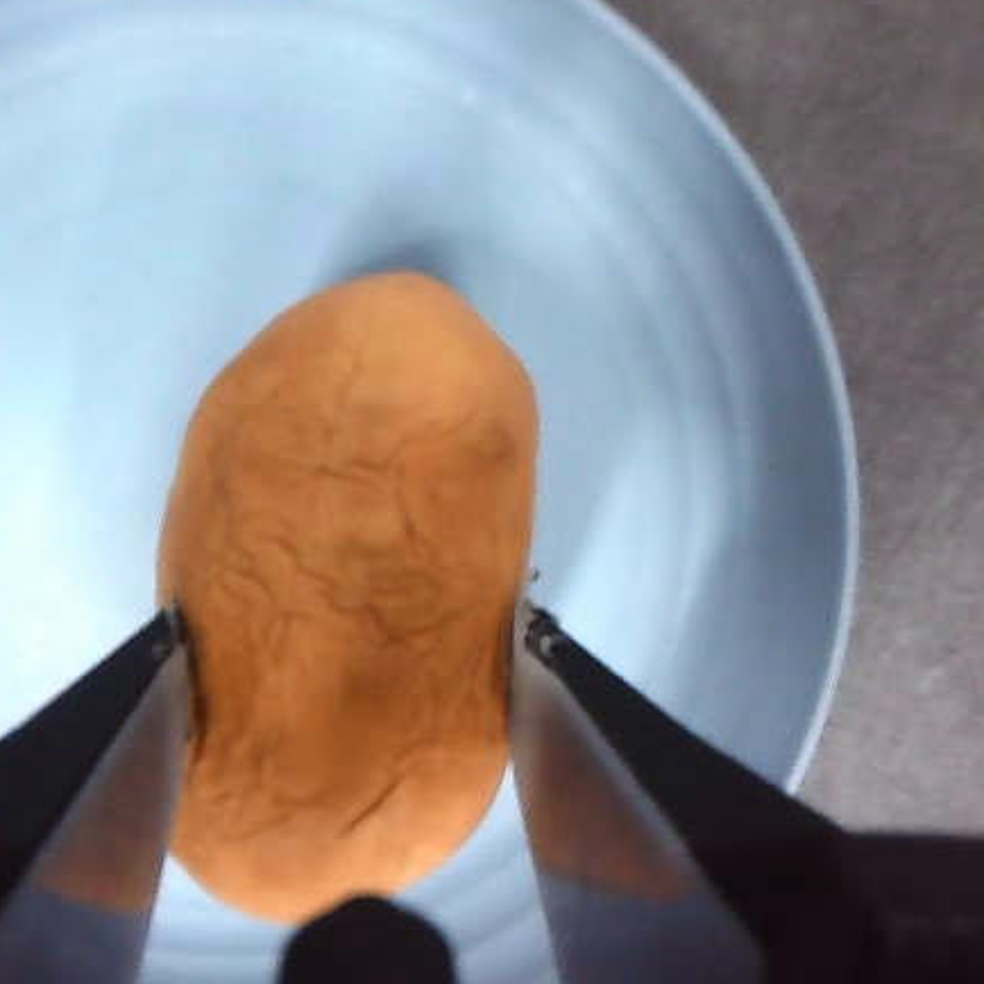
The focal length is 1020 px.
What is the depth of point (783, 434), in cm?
16.4
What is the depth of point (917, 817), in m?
0.186
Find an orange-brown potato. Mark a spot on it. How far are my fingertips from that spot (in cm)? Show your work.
Where the fingertips would meet: pixel (350, 634), depth: about 13.4 cm
Orange-brown potato: pixel (350, 509), depth: about 12.0 cm
Forward = object depth - fingertip depth = 12.0 - 13.4 = -1.4 cm
Right of the fingertips: about 0.0 cm
Down from the fingertips: about -1.7 cm
Total distance = sqrt(forward^2 + right^2 + down^2) = sqrt((-1.4)^2 + 0.0^2 + (-1.7)^2) = 2.2 cm
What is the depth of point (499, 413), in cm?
12.9
